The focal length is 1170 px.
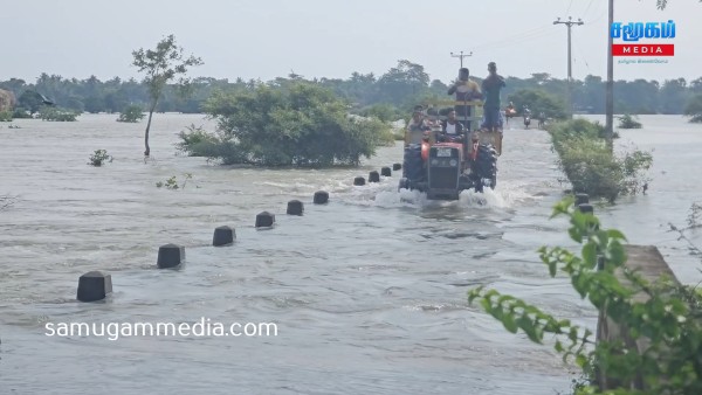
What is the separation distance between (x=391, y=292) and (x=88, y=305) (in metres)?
3.32

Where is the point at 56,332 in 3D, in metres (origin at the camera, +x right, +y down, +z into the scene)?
(-2.63, 1.21, 10.44)

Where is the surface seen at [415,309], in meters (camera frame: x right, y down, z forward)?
(0.66, 1.14, 11.90)

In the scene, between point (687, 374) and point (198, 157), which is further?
point (198, 157)

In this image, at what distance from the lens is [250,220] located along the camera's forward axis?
22.2 metres

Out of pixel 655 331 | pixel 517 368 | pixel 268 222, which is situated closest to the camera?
pixel 655 331

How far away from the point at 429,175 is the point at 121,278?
1041 cm

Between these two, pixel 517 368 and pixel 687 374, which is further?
pixel 517 368

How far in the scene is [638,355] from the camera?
4.07 m

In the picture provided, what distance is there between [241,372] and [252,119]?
3202 cm

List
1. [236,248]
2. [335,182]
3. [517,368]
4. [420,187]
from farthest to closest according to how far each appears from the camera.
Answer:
1. [335,182]
2. [420,187]
3. [236,248]
4. [517,368]

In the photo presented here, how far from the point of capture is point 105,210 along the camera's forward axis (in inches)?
929

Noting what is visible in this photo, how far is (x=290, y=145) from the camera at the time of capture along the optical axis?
40281 millimetres

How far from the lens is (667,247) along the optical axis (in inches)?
704

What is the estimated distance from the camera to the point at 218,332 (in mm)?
10539

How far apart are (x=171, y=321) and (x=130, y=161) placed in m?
34.4

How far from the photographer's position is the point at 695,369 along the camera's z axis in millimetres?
3984

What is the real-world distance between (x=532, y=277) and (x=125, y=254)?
5.79 meters

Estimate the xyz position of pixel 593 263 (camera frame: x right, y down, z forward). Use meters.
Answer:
(0.80, 0.22, 3.85)

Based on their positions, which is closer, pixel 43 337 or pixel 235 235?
pixel 43 337

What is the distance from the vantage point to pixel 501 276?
14.4 metres

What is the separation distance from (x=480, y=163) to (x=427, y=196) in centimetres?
126

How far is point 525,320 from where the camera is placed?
13.6ft
